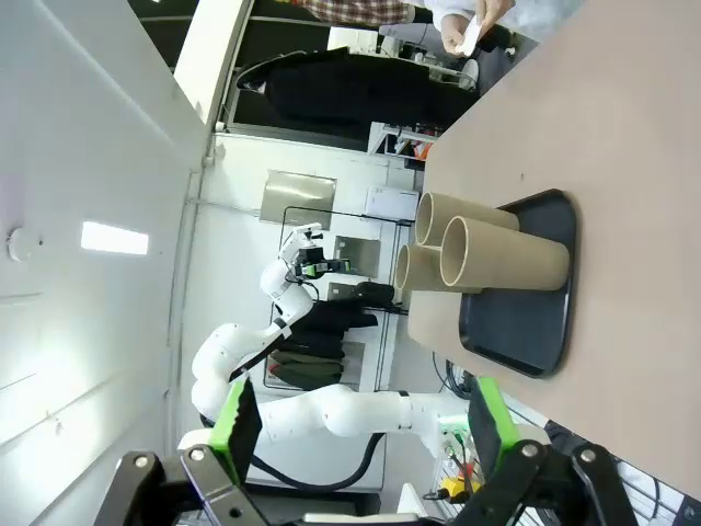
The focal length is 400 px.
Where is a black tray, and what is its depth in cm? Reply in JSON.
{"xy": [517, 329], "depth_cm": 58.1}
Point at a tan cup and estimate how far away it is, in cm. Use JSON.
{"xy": [483, 254], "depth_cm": 43.9}
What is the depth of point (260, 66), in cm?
227.4
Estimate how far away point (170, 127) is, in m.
3.15
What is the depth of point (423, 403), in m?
0.98
